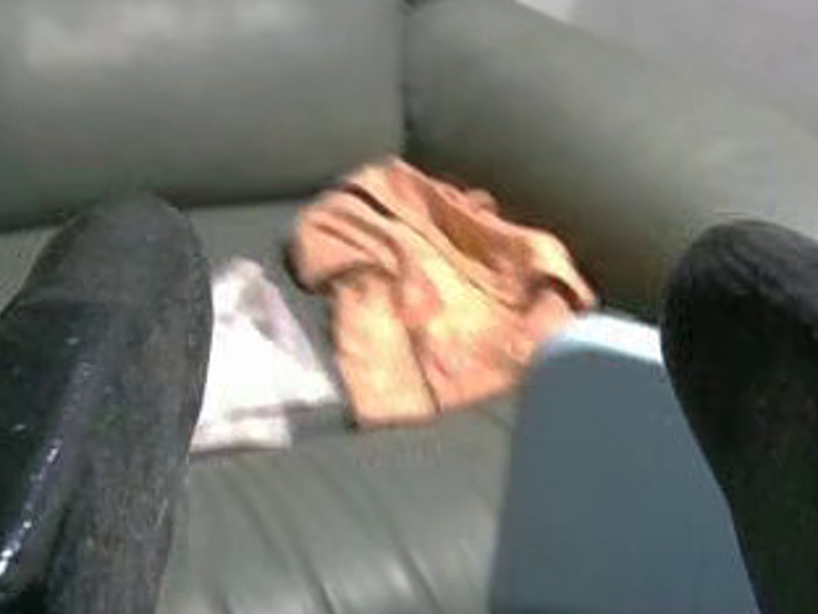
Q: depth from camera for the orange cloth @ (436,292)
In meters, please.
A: 0.865m.
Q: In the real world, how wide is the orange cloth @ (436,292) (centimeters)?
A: 20.0cm, roughly.
